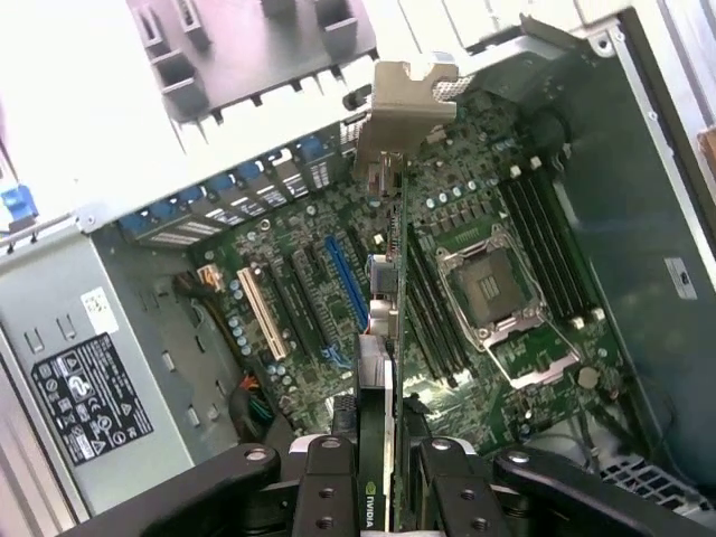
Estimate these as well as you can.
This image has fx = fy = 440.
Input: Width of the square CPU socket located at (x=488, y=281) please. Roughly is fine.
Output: 5 centimeters.
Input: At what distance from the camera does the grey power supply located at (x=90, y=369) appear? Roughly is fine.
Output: 25 centimeters.
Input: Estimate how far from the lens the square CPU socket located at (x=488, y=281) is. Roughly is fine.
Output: 40 centimeters.
